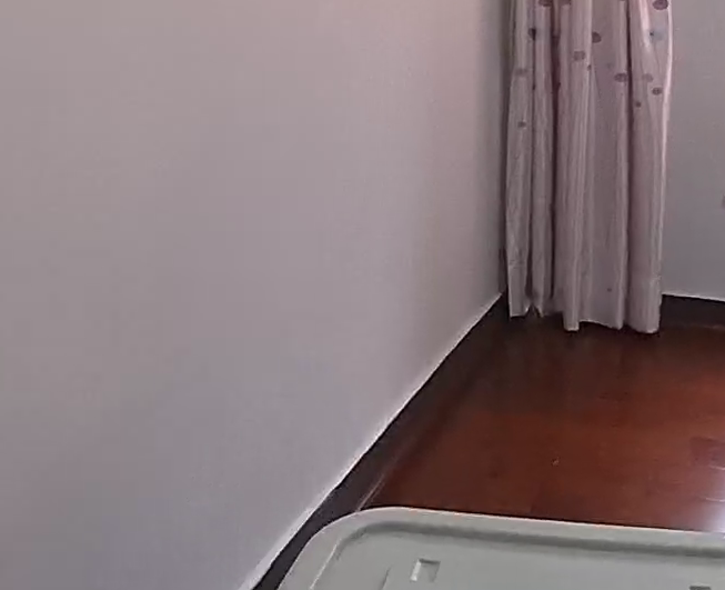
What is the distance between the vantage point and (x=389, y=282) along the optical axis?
1.306 metres

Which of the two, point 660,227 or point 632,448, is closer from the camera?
point 632,448

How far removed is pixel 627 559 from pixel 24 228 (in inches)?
23.36

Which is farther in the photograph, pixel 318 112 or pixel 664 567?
pixel 318 112

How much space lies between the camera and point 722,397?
154.6cm

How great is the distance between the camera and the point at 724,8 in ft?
5.662

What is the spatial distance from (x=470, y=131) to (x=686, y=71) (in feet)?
2.423

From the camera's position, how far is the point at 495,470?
132.7cm

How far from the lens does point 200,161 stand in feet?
2.521

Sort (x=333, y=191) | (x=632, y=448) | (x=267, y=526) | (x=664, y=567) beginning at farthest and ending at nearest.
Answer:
1. (x=632, y=448)
2. (x=333, y=191)
3. (x=267, y=526)
4. (x=664, y=567)

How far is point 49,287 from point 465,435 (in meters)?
1.079

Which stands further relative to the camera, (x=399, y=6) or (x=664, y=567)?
(x=399, y=6)

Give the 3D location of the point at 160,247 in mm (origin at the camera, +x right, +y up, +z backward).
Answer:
(-219, 57, -722)

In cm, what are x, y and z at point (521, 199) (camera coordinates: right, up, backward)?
(46.8, 29.5, -201.0)

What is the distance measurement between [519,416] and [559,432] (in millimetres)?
120

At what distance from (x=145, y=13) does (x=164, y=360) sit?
378 mm

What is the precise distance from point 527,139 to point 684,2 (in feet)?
2.161

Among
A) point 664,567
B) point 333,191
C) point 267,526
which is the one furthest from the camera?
point 333,191

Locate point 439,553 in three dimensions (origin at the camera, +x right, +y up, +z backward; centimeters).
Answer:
(6.2, -21.5, -53.9)

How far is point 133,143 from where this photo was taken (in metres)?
0.668

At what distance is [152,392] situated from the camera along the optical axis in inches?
28.29

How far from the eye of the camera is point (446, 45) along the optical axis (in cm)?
149.0

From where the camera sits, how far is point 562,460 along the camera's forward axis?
4.380 feet
